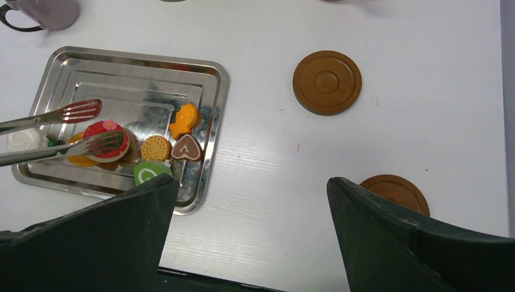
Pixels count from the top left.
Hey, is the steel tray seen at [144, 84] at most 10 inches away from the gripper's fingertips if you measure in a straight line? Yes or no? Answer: No
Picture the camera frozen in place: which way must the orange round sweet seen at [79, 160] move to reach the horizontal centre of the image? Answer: Right
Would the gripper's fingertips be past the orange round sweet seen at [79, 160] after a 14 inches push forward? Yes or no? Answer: Yes
